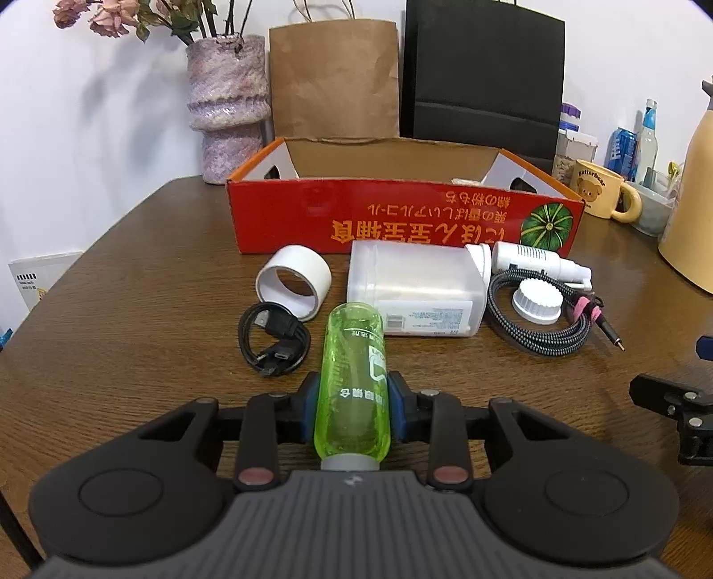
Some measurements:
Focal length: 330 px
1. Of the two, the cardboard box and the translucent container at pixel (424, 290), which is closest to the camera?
The translucent container.
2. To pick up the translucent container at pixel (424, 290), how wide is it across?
8.3 centimetres.
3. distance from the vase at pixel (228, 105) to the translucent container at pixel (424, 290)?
41.1 centimetres.
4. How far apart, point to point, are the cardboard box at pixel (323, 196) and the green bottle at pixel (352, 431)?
19.5 centimetres.
